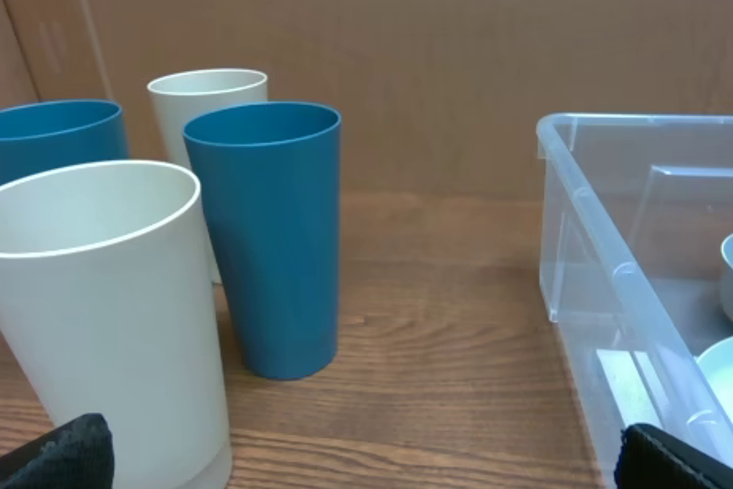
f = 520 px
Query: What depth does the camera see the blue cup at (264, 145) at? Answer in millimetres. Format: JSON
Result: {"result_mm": 255}
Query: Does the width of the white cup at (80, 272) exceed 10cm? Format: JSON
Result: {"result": false}
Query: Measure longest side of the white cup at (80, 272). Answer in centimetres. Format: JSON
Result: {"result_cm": 17.4}
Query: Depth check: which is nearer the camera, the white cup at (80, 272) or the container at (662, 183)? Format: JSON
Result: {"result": "white cup"}
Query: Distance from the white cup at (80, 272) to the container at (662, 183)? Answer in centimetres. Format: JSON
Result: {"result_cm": 40.1}
